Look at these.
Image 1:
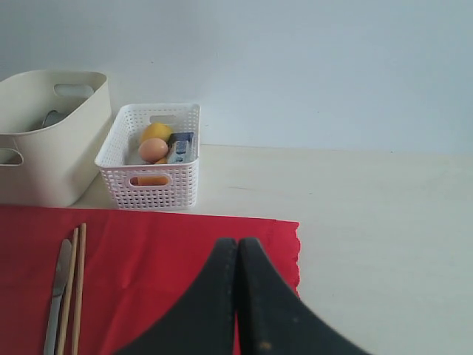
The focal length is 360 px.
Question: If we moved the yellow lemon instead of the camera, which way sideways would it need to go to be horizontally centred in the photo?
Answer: right

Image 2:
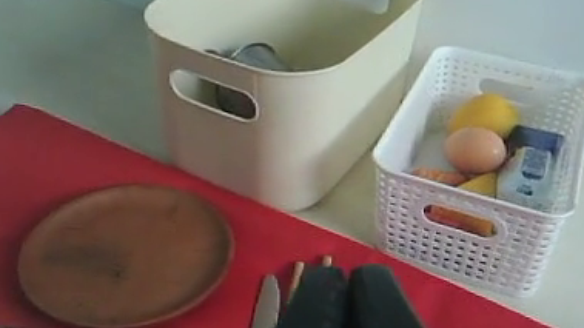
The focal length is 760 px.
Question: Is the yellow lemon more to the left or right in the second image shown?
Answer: right

